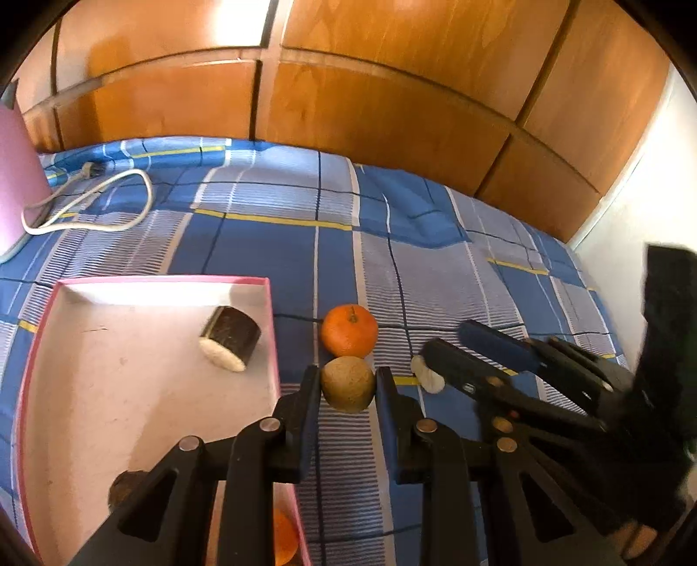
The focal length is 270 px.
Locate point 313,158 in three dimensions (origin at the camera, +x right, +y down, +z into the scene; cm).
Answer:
(-4.1, -18.4, 30.4)

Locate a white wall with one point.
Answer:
(645, 196)

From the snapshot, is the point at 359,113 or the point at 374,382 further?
the point at 359,113

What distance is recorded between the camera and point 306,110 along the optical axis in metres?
0.284

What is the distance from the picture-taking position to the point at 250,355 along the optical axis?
14.9cm

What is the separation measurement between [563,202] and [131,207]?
0.756m

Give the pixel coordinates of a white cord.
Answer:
(91, 226)

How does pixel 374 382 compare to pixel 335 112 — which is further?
pixel 335 112

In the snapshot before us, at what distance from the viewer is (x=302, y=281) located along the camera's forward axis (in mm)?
218

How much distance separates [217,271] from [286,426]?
16.2 centimetres

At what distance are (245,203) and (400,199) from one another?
18.6 centimetres

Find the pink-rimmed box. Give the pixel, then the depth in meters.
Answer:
[268,333], 0.156 meters

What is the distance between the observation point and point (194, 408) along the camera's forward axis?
13.5cm

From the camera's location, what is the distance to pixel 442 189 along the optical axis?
13.87 inches

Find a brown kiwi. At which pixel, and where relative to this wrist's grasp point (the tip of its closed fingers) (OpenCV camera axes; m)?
(347,384), offset (0.001, 0.001, -0.018)

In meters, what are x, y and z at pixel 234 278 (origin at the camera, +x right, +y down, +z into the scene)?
(-0.074, -0.016, 0.166)

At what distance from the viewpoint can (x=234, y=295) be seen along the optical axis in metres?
0.173

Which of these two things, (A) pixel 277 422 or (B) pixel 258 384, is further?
(B) pixel 258 384

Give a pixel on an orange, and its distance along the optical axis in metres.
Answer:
(350, 330), 0.171 metres

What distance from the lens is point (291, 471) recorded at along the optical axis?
0.216ft

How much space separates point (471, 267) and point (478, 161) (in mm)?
234

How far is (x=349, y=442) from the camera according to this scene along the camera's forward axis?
5.97 inches
